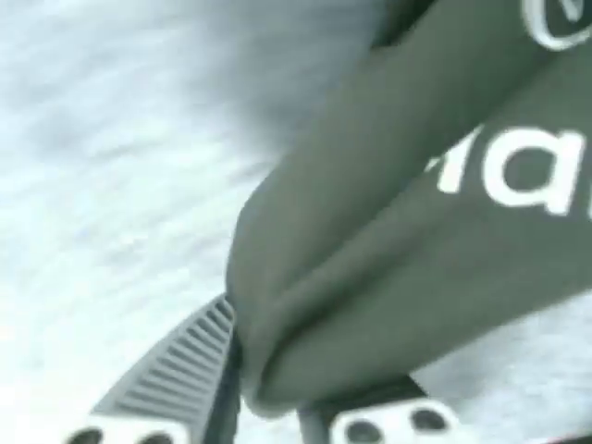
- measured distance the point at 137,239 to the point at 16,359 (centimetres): 9
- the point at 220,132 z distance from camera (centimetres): 15
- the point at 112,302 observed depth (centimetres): 19
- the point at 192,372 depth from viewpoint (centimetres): 9
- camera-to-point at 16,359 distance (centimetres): 20
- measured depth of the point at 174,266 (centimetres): 18
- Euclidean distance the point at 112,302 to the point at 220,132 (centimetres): 9
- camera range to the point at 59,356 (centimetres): 20
